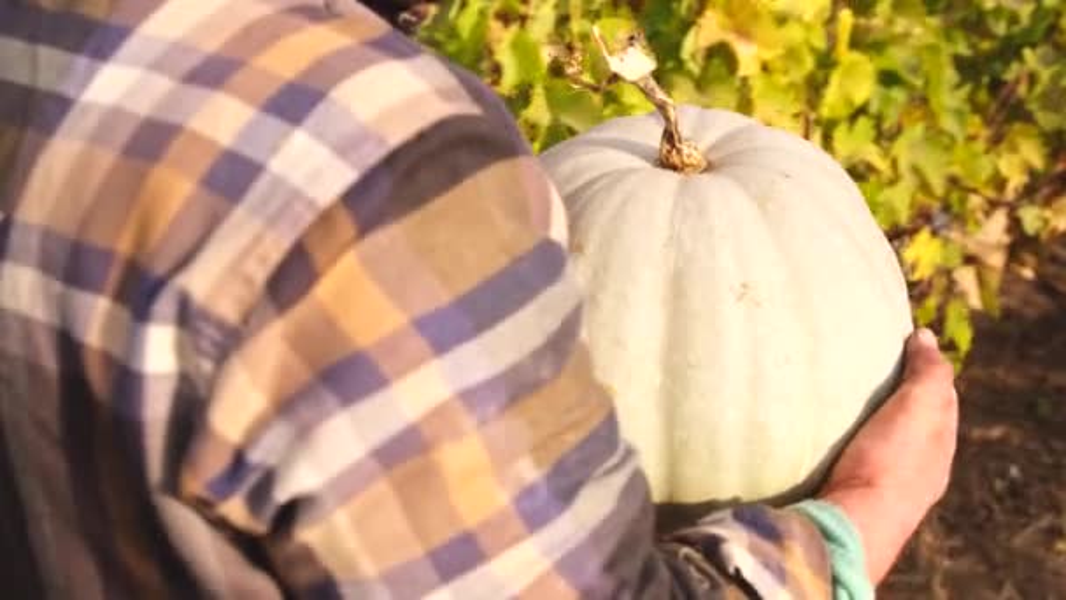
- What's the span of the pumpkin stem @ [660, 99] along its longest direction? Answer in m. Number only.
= 0.13
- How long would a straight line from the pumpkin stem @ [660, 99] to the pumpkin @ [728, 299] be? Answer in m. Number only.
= 0.16
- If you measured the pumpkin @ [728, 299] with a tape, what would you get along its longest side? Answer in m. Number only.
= 0.36
